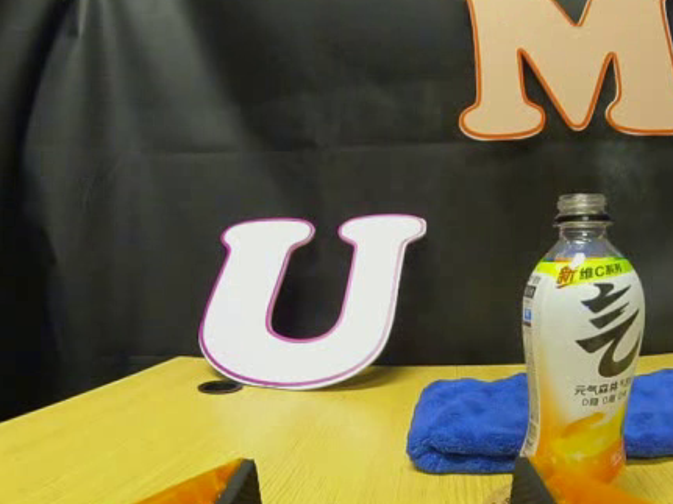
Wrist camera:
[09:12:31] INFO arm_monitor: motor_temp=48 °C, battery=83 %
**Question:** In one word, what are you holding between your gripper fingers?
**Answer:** Nothing

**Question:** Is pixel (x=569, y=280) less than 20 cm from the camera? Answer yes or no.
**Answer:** No.

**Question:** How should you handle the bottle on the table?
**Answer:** Grip it gently around the body and keep it upright, because its cap is off and it could spill.

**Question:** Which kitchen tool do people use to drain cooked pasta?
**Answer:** A colander

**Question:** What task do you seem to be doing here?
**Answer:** I seem to be working at a table with a drink bottle and a folded towel, perhaps to move one of them.

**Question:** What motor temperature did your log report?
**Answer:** The log reported a motor temperature of 48 °C.

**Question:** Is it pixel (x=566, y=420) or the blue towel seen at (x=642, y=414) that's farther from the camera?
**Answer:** The blue towel seen at (x=642, y=414).

